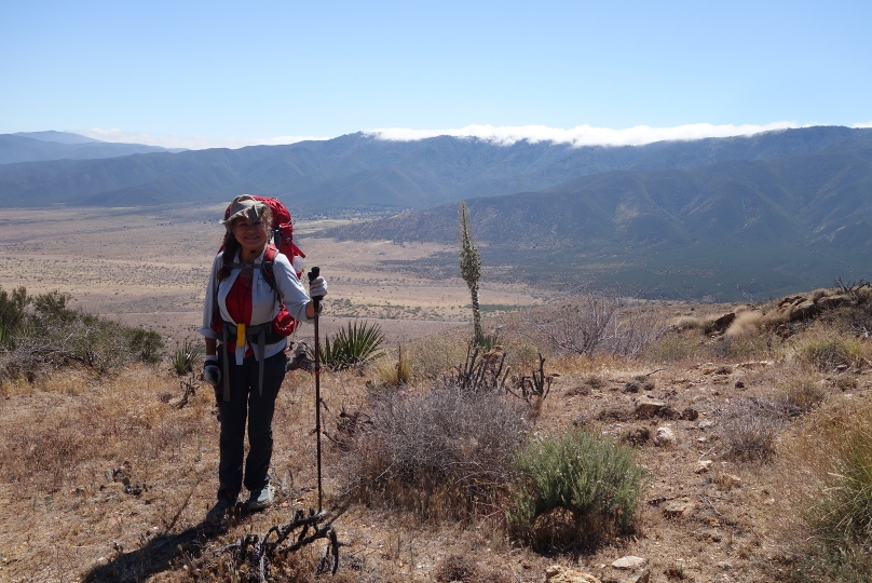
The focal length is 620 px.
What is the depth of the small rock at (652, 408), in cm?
557.8
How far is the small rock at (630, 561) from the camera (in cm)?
319.1
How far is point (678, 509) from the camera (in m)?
3.727
